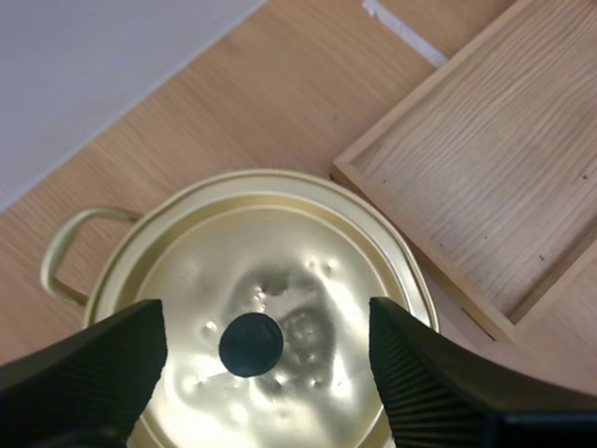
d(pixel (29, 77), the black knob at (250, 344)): 11.7 in.
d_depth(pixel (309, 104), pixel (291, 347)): 4.4 in.
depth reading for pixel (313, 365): 6.6 in.
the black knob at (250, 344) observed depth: 5.7 in.
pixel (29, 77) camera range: 11.4 in.
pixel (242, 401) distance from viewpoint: 6.5 in.
